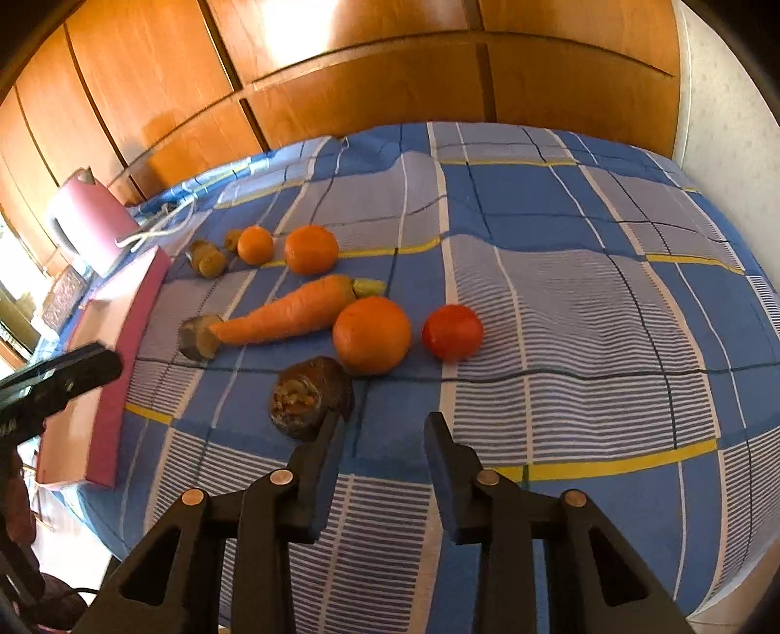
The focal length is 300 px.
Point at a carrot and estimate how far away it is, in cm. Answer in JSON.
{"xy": [312, 307], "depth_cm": 17.0}
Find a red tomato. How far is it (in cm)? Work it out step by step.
Position in the image: (453, 328)
Endpoints: (426, 346), (479, 320)
Size in pixels = √((479 - 426)² + (346 - 320)²) = 59 px
Actual size ≈ 2.9 cm
Depth = focal length × actual size / size in pixels = 300 × 2.9 / 59 = 14.7 cm
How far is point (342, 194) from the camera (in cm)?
29.4
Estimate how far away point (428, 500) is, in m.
0.114
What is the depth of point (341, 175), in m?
0.321
